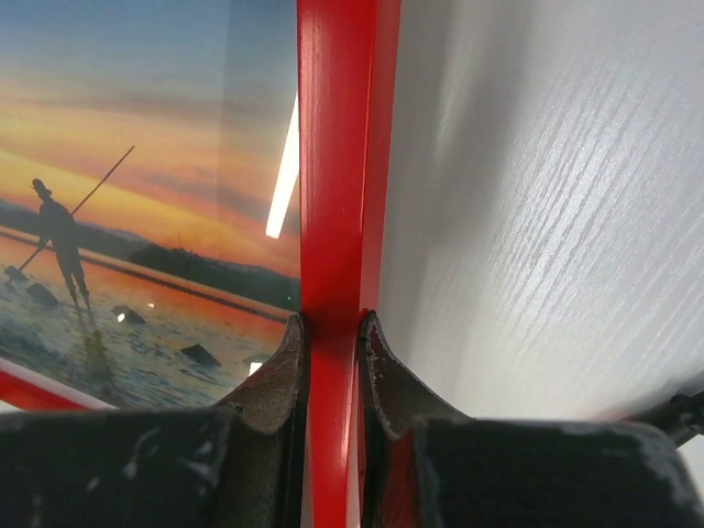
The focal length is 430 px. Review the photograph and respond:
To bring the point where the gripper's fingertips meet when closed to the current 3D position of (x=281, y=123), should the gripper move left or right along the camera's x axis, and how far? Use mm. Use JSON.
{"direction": "left", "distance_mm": 23}

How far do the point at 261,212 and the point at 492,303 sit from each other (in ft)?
0.34

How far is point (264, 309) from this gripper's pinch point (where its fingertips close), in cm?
6.9

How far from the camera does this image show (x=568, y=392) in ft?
0.60

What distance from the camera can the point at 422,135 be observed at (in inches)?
5.99

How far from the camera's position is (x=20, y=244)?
23.9 cm

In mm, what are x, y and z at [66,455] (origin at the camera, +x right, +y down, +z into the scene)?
(-21, 14, 31)

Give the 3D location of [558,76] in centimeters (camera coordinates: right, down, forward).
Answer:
(6.4, -5.9, 13.2)

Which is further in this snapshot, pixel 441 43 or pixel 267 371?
pixel 441 43

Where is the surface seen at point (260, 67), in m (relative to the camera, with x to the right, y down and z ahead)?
(-0.034, -0.073, 0.157)

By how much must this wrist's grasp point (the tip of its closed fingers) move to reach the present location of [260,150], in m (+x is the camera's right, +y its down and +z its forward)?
(-0.033, -0.067, 0.022)

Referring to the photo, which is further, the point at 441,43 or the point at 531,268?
the point at 531,268

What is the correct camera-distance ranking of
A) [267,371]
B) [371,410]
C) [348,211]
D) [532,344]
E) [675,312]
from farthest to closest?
[532,344]
[675,312]
[348,211]
[267,371]
[371,410]

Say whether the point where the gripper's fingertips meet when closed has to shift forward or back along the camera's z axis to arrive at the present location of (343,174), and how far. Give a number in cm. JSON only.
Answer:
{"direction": "back", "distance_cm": 3.5}

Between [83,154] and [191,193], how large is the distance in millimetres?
57

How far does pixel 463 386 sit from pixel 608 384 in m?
0.06

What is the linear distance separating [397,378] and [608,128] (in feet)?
0.35

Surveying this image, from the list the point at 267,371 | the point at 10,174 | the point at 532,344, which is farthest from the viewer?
the point at 10,174

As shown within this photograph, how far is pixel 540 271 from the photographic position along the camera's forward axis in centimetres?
16.2

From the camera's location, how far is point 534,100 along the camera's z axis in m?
0.14

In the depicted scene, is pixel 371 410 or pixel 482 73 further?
pixel 482 73

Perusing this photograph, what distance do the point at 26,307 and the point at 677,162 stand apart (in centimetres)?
33.7

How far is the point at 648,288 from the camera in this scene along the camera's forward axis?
15.4 centimetres

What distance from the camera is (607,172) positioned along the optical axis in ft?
0.46

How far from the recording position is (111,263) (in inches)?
8.81

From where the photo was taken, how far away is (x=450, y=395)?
0.20 metres

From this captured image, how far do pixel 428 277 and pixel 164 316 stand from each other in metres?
0.14
